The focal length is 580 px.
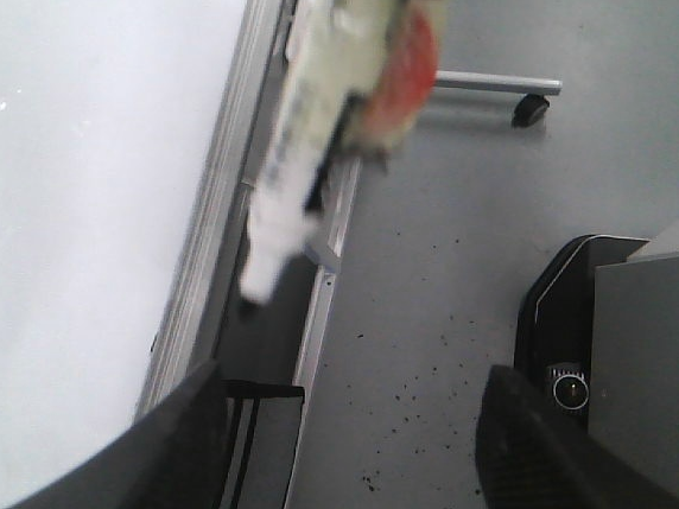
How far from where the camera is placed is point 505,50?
1179 mm

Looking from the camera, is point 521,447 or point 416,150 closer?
point 521,447

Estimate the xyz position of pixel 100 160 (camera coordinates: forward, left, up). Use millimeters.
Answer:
(256, 103, 40)

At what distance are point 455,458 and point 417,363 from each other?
16.9 cm

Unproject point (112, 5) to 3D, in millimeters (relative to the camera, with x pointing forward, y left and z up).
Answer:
(260, 100, 110)

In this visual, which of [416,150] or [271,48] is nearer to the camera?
[271,48]

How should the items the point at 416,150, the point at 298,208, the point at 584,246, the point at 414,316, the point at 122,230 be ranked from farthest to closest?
the point at 416,150 → the point at 414,316 → the point at 584,246 → the point at 122,230 → the point at 298,208

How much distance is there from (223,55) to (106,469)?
0.26 metres

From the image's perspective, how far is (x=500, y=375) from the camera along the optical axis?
0.349 ft

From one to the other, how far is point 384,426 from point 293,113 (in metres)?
1.00

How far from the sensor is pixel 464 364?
104.1 cm

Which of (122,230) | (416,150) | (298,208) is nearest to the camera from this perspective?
(298,208)

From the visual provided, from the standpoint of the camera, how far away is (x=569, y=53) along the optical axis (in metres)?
1.16

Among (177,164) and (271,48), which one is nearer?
(177,164)

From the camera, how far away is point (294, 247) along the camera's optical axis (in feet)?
0.36

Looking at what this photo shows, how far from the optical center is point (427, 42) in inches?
3.76

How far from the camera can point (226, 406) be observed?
0.11 meters

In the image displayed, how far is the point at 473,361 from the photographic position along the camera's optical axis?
104.0 cm

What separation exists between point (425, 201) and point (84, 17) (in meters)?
0.92

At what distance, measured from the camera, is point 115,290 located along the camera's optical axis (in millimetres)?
259

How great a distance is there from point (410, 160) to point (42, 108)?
96.3 cm

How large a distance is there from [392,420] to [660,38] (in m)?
0.90

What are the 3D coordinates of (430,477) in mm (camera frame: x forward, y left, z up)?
(1007, -155, -379)
